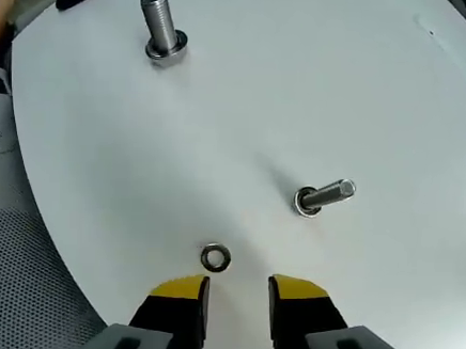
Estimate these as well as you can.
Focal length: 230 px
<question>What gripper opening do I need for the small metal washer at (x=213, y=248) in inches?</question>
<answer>0.8 inches</answer>
